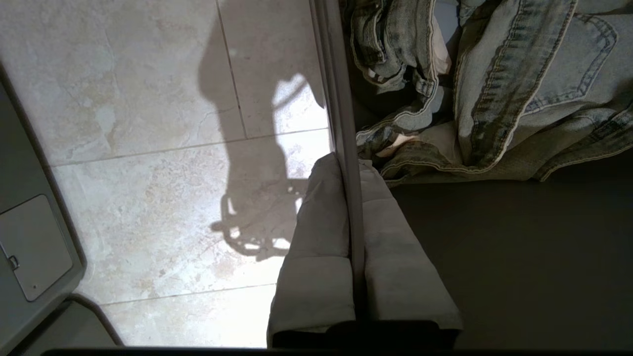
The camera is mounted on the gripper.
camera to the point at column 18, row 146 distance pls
Roughly 56.3 cm
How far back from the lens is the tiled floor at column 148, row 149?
Roughly 60.2 cm
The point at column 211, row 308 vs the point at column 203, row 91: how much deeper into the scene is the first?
Roughly 17.8 cm
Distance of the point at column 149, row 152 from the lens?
Roughly 60.3 cm
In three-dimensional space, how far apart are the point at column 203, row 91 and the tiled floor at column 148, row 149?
Roughly 16.0 cm
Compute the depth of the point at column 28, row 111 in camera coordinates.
Roughly 59.4 cm
